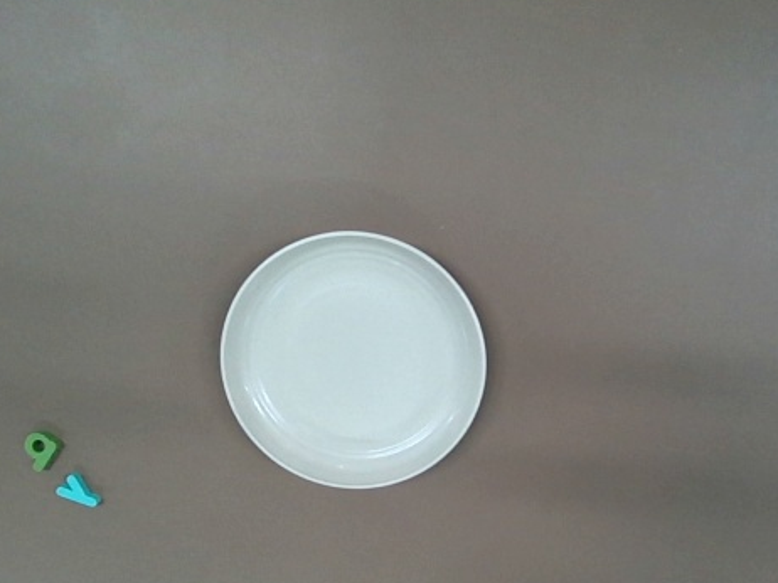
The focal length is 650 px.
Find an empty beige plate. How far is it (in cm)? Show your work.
Location: (351, 361)
Endpoints: (219, 359), (485, 359)
Apparent span = 485 - 219 = 266 px
Actual span ~ 19.9 cm
Distance from the camera = focal length * actual span / apparent span = 650 * 19.9 / 266 = 48.6 cm
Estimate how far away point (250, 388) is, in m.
0.507
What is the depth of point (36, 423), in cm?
53.6
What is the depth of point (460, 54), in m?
0.449
